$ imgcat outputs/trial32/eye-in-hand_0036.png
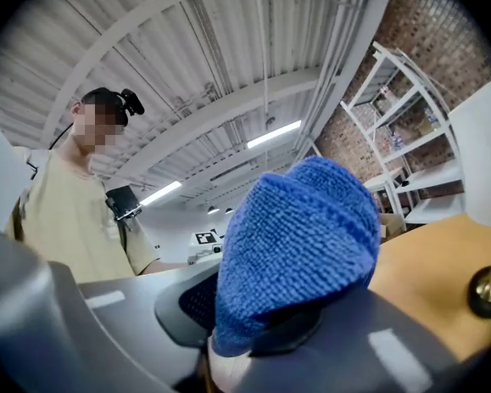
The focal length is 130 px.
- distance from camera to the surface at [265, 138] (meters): 2.40
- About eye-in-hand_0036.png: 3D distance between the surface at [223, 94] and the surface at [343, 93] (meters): 2.19
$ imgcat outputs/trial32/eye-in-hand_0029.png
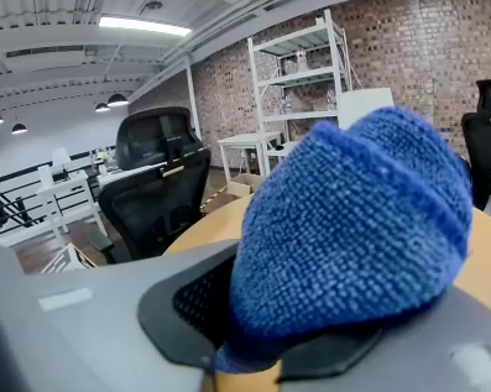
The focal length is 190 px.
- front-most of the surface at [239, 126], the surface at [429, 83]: surface at [429, 83]
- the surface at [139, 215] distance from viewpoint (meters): 0.70
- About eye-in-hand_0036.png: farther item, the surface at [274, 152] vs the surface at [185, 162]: surface at [274, 152]
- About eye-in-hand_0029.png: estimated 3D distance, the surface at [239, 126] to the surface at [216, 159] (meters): 1.04
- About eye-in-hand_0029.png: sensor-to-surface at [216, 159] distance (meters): 3.99
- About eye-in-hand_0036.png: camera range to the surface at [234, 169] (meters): 3.90
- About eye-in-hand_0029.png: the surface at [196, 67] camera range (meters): 3.24
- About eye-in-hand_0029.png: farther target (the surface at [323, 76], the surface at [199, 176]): surface at [323, 76]
